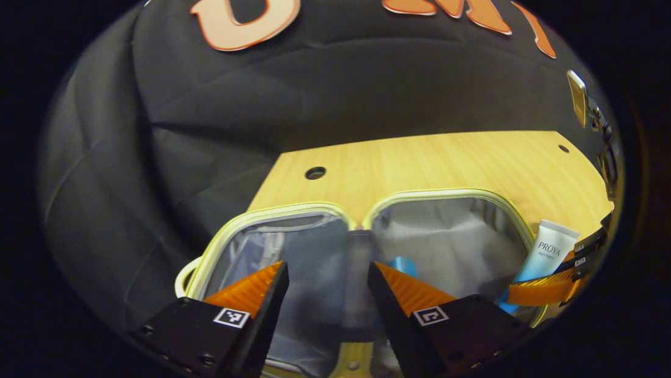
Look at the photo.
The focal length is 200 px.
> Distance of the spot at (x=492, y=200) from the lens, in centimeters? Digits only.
22.6
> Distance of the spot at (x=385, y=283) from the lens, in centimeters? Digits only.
10.8
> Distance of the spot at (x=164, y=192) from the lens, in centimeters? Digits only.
47.2
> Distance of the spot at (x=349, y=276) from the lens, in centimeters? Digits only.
19.0
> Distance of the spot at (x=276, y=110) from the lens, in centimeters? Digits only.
45.4
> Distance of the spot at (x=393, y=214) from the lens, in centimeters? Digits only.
28.3
